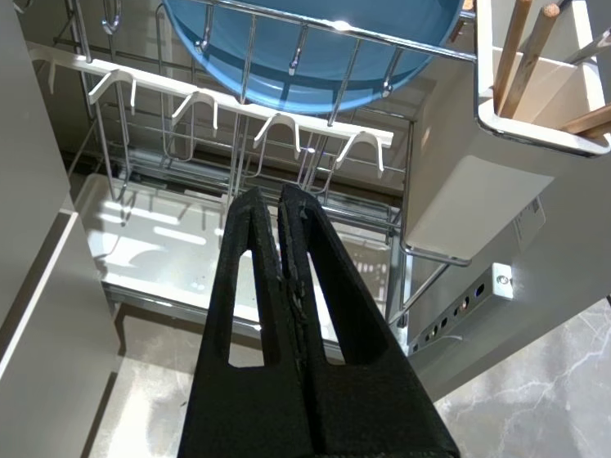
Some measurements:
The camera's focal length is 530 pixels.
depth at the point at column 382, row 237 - 779mm
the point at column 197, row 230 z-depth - 762mm
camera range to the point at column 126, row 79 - 432mm
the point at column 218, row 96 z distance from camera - 436mm
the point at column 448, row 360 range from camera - 635mm
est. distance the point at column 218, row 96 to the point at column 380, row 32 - 135mm
